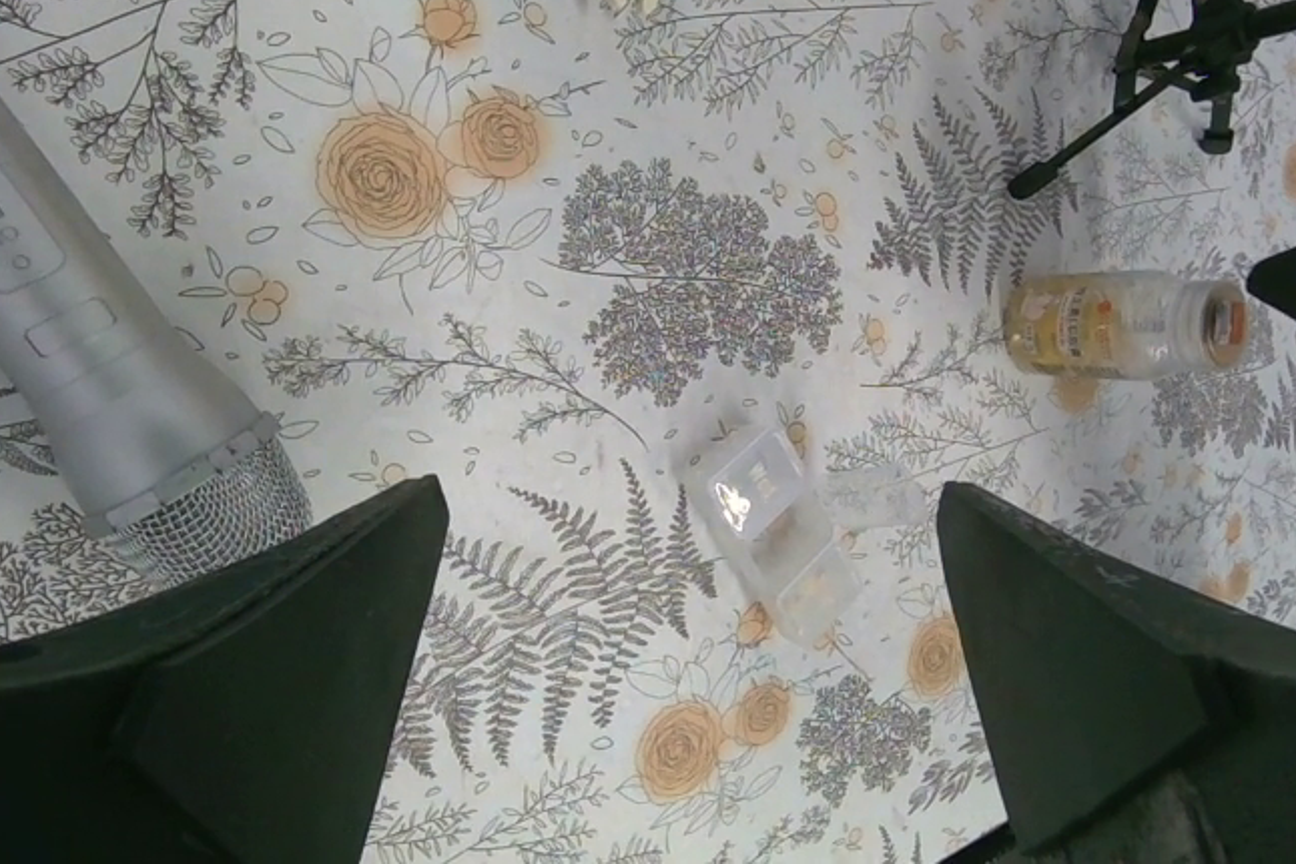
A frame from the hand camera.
[request] Width across the container at <1094, 323>, please. I need it in centimeters.
[reply] 4.7cm
[request] Which one is more in the foreground, the container at <1094, 323> or the grey microphone?
[reply] The grey microphone
